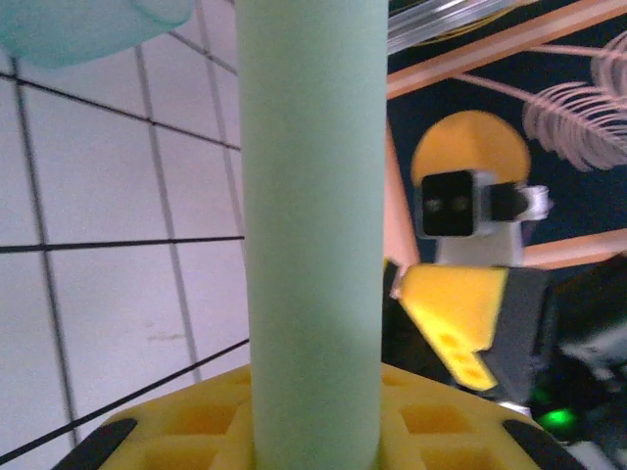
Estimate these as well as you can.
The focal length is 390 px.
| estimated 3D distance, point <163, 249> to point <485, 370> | 23.9 centimetres |
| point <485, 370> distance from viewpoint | 15.2 centimetres |
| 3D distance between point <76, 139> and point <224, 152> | 16.8 centimetres |
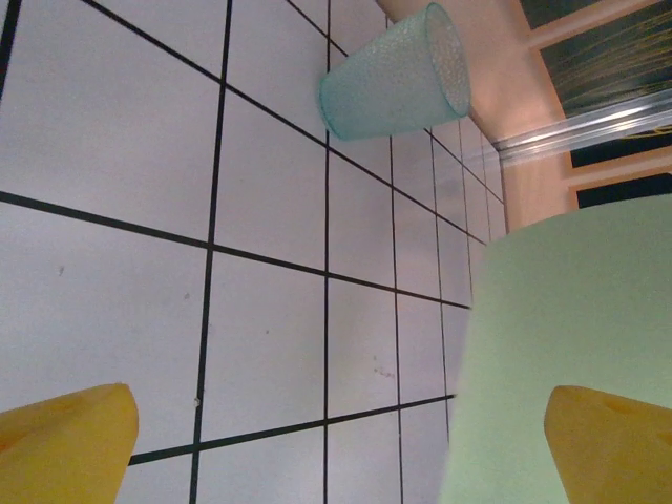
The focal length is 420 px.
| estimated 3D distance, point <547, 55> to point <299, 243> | 50.6 centimetres |
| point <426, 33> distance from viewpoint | 24.8 centimetres |
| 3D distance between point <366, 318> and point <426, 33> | 20.4 centimetres |
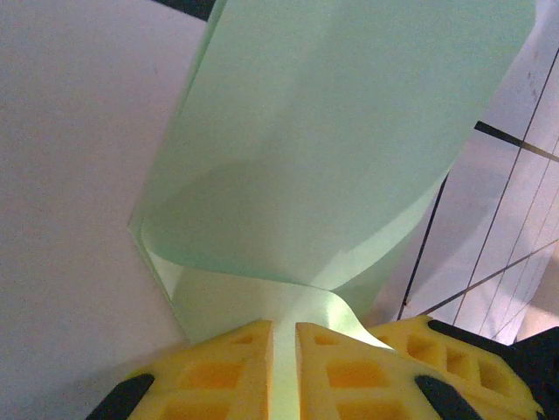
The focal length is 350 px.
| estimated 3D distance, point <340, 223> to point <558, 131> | 26.3 centimetres |
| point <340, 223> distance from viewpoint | 10.4 centimetres |
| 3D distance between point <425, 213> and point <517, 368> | 6.3 centimetres |
